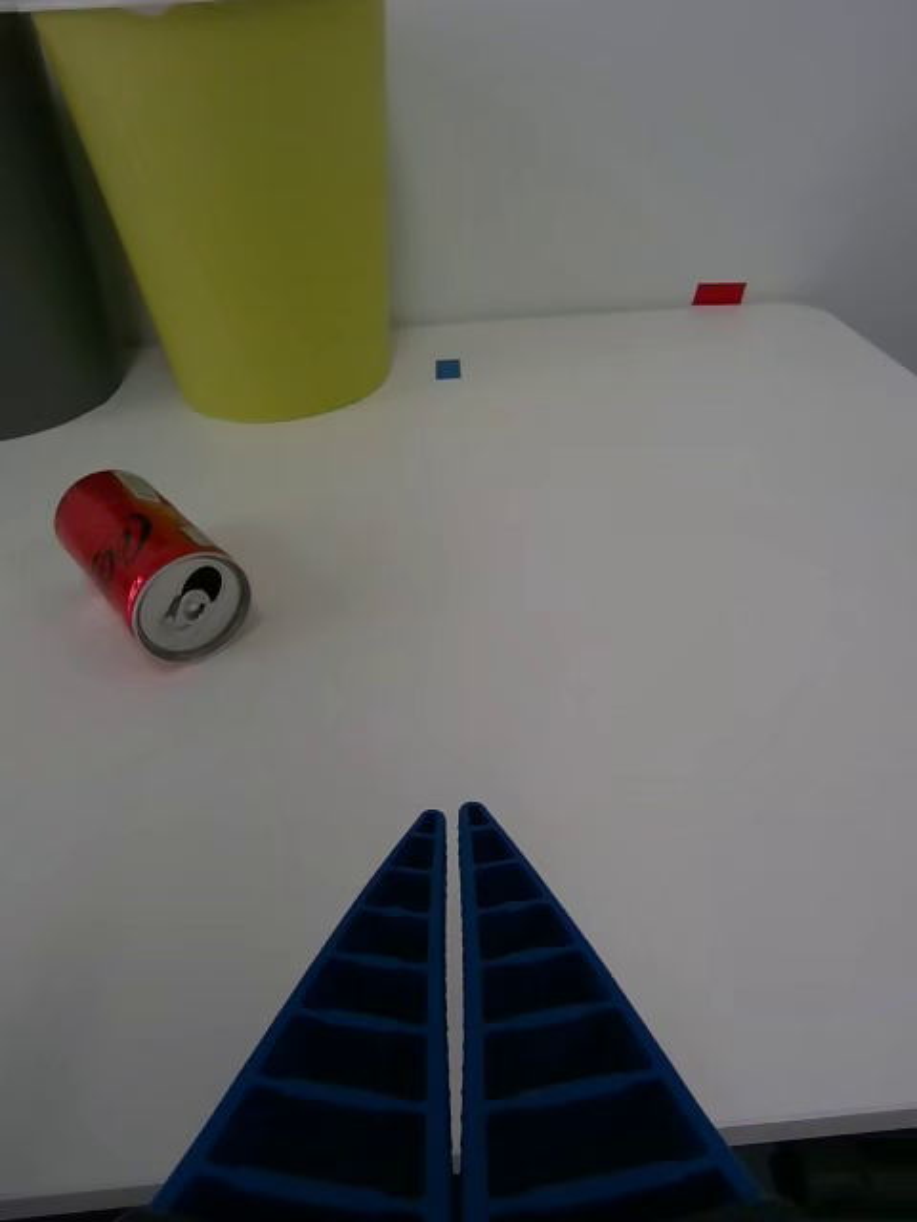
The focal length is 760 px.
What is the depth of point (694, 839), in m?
0.25
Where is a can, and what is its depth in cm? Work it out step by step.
Location: (149, 566)
Edges: (109, 603), (189, 523)
Span in the image = √((189 − 109)² + (603 − 523)²) = 113 px
Real span ≈ 4.7 cm
Distance from the camera = focal length × real span ÷ span in the image = 760 × 4.7 ÷ 113 = 31.6 cm
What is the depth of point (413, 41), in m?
0.53
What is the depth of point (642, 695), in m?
0.30
